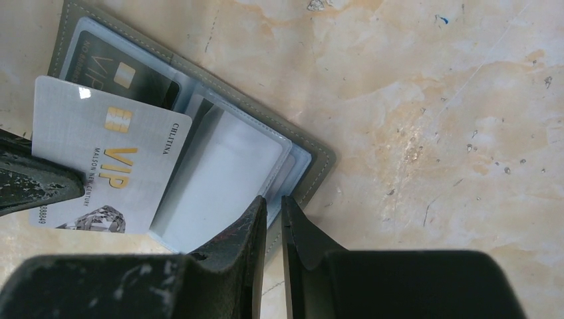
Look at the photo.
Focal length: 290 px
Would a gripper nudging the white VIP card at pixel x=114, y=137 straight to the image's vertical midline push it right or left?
Right.
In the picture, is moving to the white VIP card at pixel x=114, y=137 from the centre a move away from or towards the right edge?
Away from.
